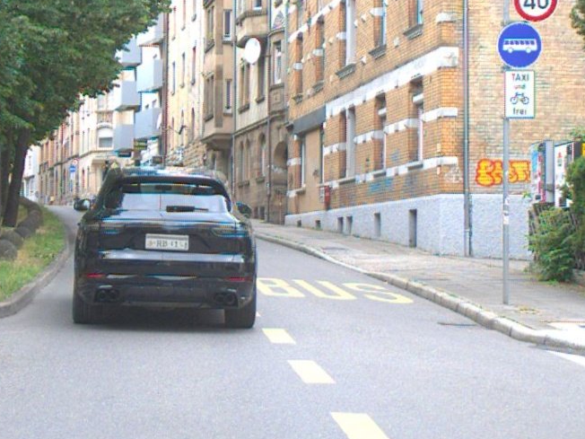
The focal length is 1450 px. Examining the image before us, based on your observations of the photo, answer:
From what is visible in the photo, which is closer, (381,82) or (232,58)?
(381,82)

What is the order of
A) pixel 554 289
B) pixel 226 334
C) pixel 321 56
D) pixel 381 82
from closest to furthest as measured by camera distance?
pixel 226 334
pixel 554 289
pixel 381 82
pixel 321 56

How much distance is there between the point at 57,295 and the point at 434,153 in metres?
16.7

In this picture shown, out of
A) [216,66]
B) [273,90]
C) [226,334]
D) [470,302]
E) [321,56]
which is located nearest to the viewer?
[226,334]

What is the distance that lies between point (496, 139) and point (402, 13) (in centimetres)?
510

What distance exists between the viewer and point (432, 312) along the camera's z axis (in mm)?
19686

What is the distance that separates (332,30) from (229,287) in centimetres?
3211

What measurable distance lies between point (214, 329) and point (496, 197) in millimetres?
19179

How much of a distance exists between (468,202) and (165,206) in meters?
18.9

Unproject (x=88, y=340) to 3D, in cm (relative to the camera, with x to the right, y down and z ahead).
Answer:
(-195, 110, 1377)

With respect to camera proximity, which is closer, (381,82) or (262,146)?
(381,82)

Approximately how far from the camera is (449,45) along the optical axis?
3371 centimetres

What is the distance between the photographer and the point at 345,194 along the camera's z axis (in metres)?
44.0

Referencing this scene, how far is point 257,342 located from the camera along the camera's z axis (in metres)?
14.3

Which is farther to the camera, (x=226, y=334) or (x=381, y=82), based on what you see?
(x=381, y=82)

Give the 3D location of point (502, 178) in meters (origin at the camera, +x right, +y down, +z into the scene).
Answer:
(4.82, -0.91, 33.83)

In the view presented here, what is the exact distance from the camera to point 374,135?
132 ft

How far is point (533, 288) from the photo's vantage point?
22.3 metres

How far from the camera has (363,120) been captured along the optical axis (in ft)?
137

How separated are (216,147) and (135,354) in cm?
5554

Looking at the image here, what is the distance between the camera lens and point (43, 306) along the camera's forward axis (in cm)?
1776

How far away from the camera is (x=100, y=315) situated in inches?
592

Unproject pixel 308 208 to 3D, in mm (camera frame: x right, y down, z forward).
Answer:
(526, -352, 50575)
